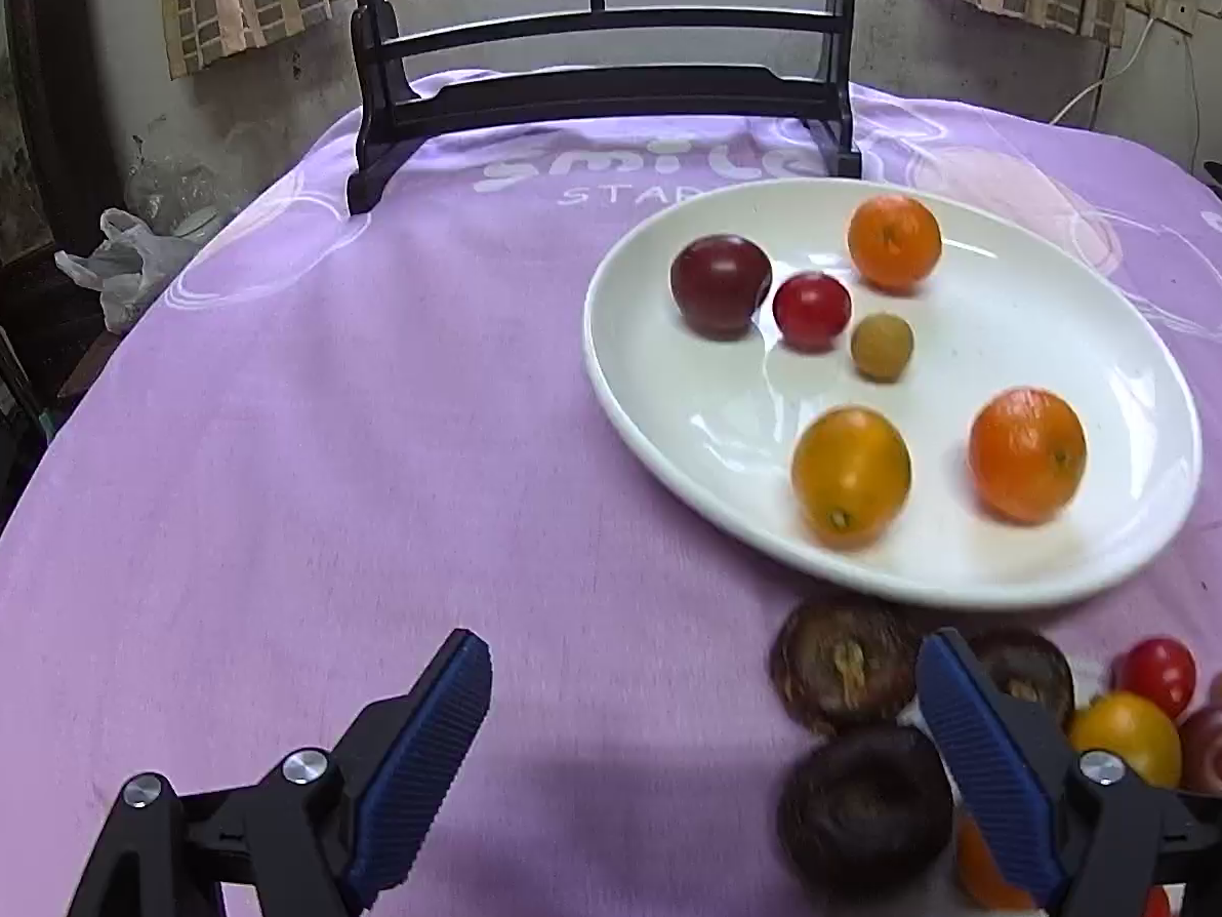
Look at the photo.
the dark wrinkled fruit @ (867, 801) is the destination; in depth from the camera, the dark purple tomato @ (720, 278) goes closer
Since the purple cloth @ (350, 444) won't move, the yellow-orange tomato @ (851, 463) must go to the left in the image to meet it.
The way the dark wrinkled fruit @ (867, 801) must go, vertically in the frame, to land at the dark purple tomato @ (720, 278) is up.
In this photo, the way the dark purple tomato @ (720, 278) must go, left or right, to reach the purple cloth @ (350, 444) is left.
